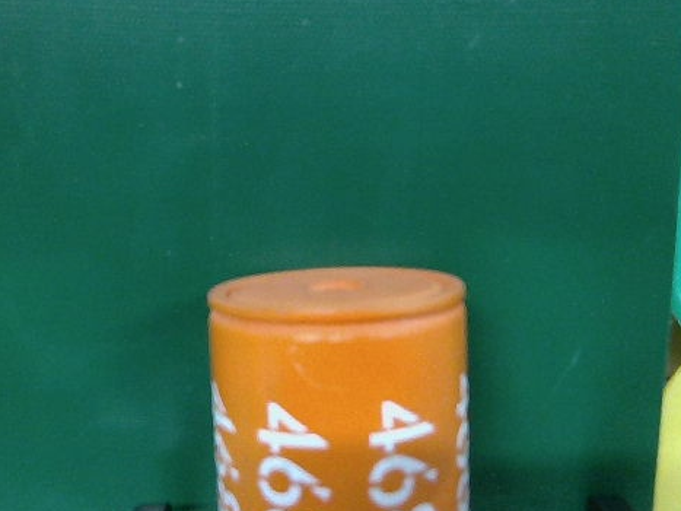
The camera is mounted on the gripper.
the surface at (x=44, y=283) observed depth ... 0.14 m
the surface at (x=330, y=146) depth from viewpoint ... 0.14 m
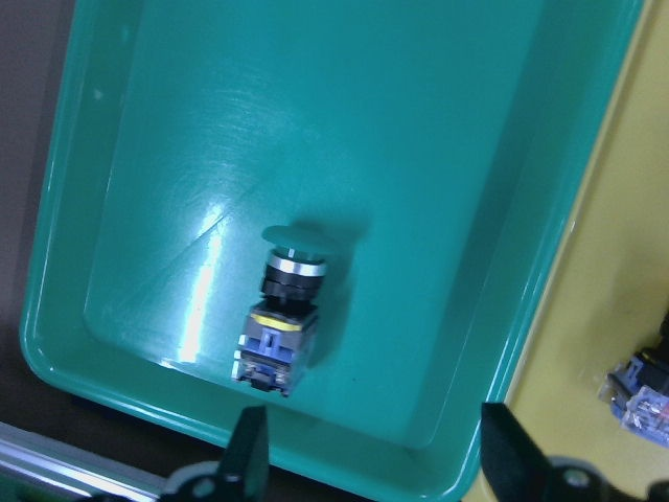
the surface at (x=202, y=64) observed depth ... 0.25 m
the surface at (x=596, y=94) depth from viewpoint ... 0.20 m
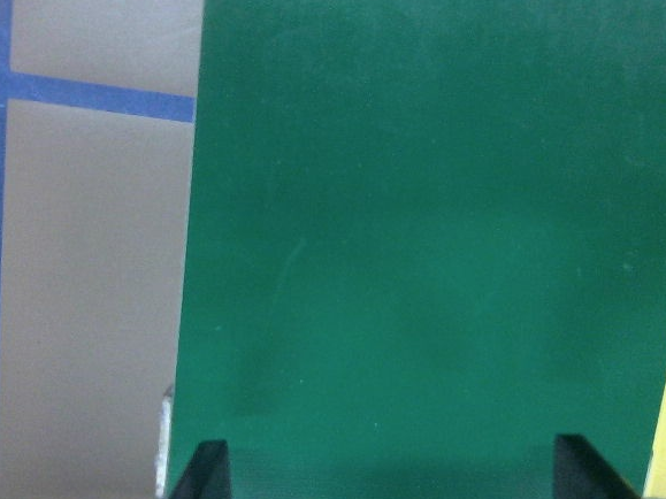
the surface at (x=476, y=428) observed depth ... 0.16 m
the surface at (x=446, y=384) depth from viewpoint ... 0.16 m
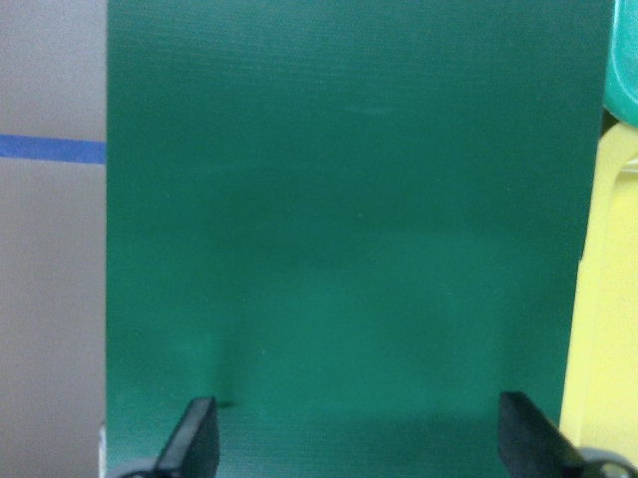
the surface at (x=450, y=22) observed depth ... 0.14 m
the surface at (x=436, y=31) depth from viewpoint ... 0.14 m
